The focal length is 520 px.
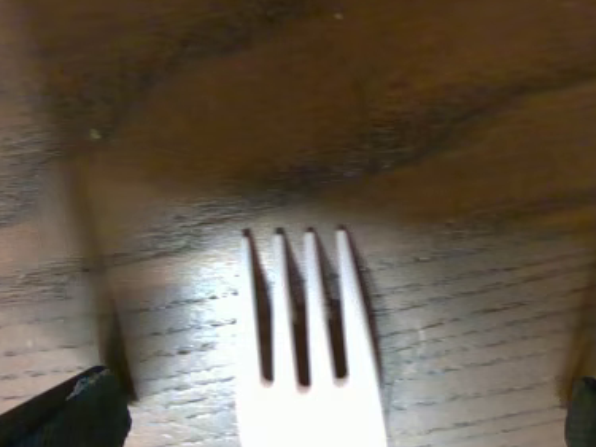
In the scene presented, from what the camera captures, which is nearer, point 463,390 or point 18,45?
point 18,45

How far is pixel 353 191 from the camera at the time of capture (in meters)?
0.080

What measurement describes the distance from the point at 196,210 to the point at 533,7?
5.7 centimetres

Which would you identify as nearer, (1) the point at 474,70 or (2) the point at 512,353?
(1) the point at 474,70

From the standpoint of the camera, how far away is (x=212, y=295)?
0.090 metres

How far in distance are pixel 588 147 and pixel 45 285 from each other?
0.300ft

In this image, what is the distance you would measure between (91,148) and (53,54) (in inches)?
0.55

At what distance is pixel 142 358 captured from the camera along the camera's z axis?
98 millimetres

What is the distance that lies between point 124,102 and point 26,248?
32mm

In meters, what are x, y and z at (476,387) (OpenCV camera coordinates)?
(0.034, 0.031, 0.096)

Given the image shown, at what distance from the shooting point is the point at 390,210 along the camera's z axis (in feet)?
0.266

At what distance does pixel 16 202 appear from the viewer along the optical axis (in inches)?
3.36

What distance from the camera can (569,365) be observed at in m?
0.092

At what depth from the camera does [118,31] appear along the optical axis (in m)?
0.073

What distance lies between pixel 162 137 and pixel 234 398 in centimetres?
5.2

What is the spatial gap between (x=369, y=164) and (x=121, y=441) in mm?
70

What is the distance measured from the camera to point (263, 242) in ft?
0.279

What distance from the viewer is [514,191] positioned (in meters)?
0.078

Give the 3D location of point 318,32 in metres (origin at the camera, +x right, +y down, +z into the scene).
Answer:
(0.003, -0.026, 0.071)

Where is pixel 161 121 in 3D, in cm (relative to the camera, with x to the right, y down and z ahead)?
(-2.0, -1.5, 7.8)
